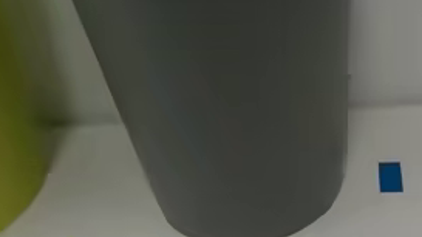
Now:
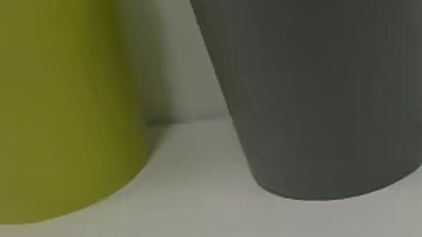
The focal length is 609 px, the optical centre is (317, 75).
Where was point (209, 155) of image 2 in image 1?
[113, 175]
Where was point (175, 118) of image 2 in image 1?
[68, 120]
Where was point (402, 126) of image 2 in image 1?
[320, 173]
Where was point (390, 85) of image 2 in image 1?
[311, 142]
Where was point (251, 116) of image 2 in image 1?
[165, 167]
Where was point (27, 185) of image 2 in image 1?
out of view
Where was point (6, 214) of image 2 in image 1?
out of view
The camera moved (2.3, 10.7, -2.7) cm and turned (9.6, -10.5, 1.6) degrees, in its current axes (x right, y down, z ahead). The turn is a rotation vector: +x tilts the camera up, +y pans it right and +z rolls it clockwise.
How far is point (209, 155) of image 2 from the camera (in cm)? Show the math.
In image 1: (113, 175)
Lens distortion: small
With the camera's turn undone = (113, 175) rotated by (-9.6, 10.5, -1.6) degrees = (230, 281)
Disparity in y = 281 - 155 = 126 px
Pixels from centre = 281 - 75 = 206 px
Depth = (focal length * move down - pixels from centre * move ahead) / disparity = (609 * 10.7 - 206 * (-2.7)) / 126 = (6516.3 - (-556.2)) / 126 = 7072.5 / 126 = 56.1 cm
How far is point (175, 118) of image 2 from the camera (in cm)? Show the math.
In image 1: (68, 120)
Lens distortion: small
With the camera's turn undone = (68, 120) rotated by (-9.6, 10.5, -1.6) degrees = (189, 225)
Disparity in y = 225 - 118 = 107 px
Pixels from centre = 225 - 75 = 150 px
Depth = (focal length * move down - pixels from centre * move ahead) / disparity = (609 * 10.7 - 150 * (-2.7)) / 107 = (6516.3 - (-405)) / 107 = 6921.3 / 107 = 64.7 cm
